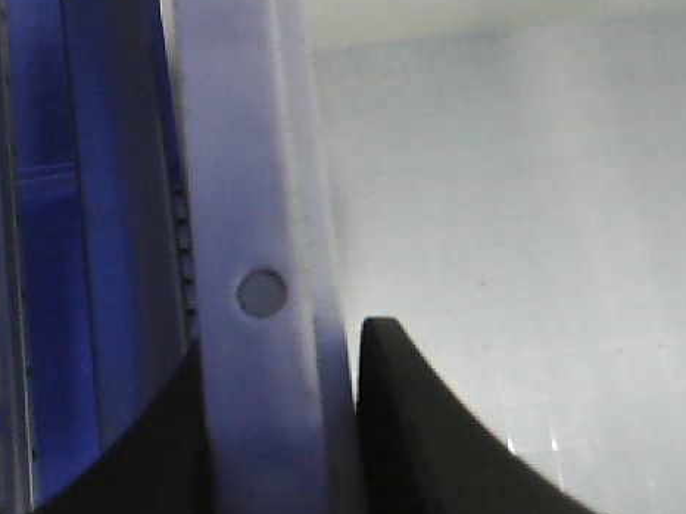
- I need the depth offset of pixel x=467, y=330 relative to pixel x=71, y=495, please.
A. 23.1 centimeters
B. 16.3 centimeters
C. 11.5 centimeters
- A
- I need the depth offset of pixel x=9, y=314 relative to pixel x=330, y=407, please.
A. 48.3 centimeters
B. 10.0 centimeters
C. 22.0 centimeters
- C
- Camera distance of pixel x=543, y=183?
A. 51.9 centimeters
B. 30.7 centimeters
C. 148.5 centimeters
D. 87.8 centimeters
- B
- Pixel x=330, y=407 is how far from pixel x=467, y=330?
A. 10.8 centimeters
B. 21.9 centimeters
C. 88.9 centimeters
D. 44.1 centimeters
- B
- Give the depth of pixel x=24, y=340 relative to the camera.
A. 18.8 centimeters
B. 31.6 centimeters
- B
- How far from the camera would you say pixel x=461, y=150 is?
A. 15.5 centimeters
B. 30.4 centimeters
- B
